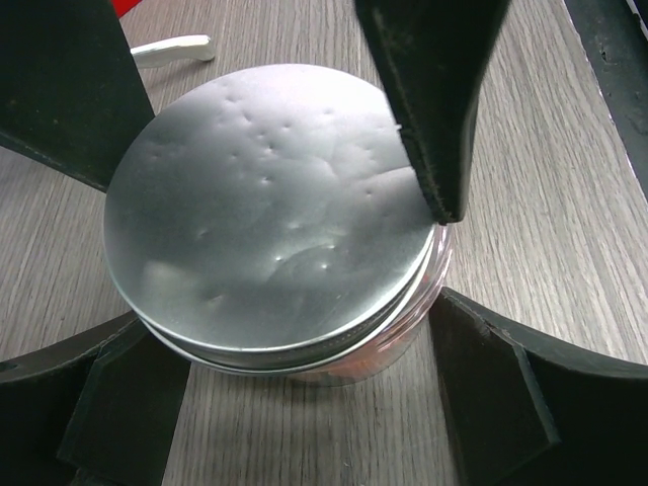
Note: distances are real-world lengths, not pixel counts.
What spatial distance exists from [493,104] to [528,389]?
15.6 centimetres

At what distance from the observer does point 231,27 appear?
25.1 centimetres

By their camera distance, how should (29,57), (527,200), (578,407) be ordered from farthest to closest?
1. (527,200)
2. (29,57)
3. (578,407)

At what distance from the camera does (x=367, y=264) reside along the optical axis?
0.277 feet

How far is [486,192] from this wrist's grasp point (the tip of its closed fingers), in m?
0.088

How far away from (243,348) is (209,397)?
8.5 cm

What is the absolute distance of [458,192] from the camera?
0.076 m

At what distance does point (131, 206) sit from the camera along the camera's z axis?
0.315 feet

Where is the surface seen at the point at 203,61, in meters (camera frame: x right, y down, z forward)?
(-0.074, -0.111, 0.239)

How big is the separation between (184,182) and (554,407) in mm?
92

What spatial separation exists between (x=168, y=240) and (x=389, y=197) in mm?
51

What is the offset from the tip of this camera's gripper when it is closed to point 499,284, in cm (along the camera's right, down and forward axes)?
(7.1, -0.3, 0.5)

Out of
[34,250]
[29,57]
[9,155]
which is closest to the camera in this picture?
[29,57]

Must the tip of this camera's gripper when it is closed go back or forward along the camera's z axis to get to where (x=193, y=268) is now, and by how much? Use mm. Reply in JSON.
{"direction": "back", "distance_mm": 62}

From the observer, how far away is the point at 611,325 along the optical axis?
14.2cm

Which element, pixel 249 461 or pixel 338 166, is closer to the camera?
pixel 338 166

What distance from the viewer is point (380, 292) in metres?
0.082

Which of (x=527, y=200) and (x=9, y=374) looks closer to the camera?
(x=9, y=374)

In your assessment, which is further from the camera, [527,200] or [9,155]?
[9,155]

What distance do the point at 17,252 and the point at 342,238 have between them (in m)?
0.190

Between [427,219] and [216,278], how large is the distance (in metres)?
0.048

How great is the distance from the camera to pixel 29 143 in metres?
0.086

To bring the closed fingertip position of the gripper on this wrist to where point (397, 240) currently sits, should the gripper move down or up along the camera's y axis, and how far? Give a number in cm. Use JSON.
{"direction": "up", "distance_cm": 1.9}

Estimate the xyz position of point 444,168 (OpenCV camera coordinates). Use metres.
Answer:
(0.020, -0.013, 0.068)

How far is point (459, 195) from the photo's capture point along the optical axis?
0.077 m

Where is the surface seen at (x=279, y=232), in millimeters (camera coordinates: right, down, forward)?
(-10, -3, 89)

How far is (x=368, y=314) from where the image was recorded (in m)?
0.080
